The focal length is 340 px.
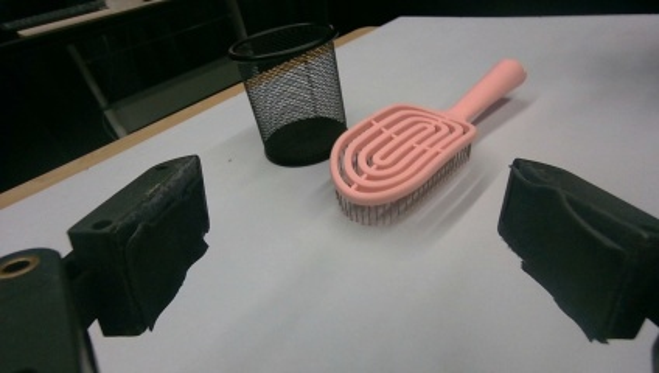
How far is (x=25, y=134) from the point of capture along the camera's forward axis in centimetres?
132.8

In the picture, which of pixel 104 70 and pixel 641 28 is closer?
pixel 641 28

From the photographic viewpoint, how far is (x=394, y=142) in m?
0.243

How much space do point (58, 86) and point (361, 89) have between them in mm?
1502

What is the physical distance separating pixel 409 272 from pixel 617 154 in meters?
0.185

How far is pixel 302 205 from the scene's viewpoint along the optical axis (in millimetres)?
259

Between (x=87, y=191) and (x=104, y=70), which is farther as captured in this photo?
(x=104, y=70)

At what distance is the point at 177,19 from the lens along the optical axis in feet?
5.482

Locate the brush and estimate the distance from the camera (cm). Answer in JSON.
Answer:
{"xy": [404, 151], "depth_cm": 23.5}

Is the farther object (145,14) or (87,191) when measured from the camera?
(145,14)

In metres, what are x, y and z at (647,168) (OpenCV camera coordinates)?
(0.216, -0.012, 0.227)

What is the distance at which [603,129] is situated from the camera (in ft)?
0.881

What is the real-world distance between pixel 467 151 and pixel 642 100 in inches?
6.83

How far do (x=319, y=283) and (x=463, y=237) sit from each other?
93 mm

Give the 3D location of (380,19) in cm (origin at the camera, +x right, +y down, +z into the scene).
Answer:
(21.7, -71.9, 144.3)

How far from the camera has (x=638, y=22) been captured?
0.433 metres

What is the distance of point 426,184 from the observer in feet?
0.811

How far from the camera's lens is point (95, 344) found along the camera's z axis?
0.192m
